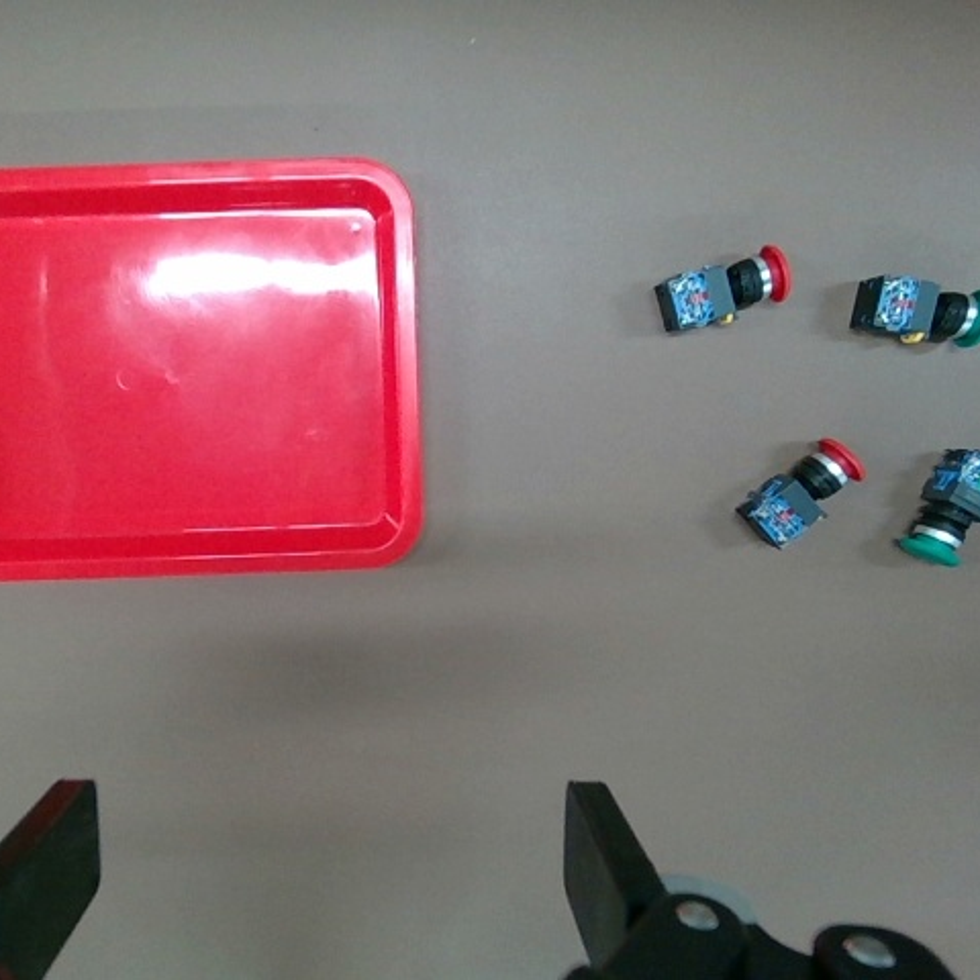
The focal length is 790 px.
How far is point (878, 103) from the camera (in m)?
0.520
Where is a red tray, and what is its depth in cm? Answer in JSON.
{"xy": [158, 356], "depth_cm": 53.5}
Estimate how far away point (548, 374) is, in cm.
54.3
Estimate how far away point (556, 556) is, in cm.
56.3
